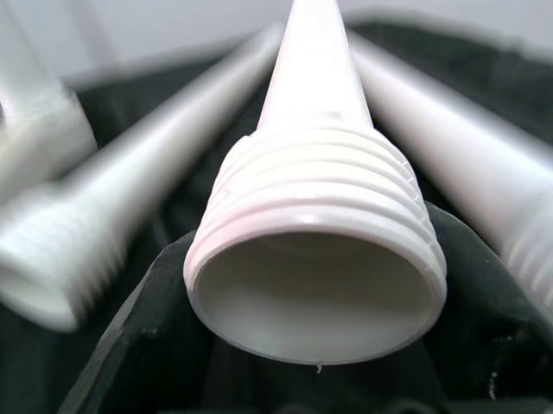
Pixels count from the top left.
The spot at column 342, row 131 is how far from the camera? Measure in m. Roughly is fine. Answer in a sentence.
The spot at column 342, row 131 is at a depth of 0.07m.
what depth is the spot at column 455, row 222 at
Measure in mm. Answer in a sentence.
Seen from the camera, the spot at column 455, row 222 lies at a depth of 69mm.
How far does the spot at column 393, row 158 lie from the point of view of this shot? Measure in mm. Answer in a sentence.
Relative to the camera, the spot at column 393, row 158 sits at a depth of 65mm.
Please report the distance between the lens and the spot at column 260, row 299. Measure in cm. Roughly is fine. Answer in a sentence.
In camera coordinates, the spot at column 260, row 299 has a depth of 8cm.
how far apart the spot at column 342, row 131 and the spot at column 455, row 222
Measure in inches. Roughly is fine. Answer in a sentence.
As the crow flies, the spot at column 342, row 131 to the spot at column 455, row 222 is 1in.
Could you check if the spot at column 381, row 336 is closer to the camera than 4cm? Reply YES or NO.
NO
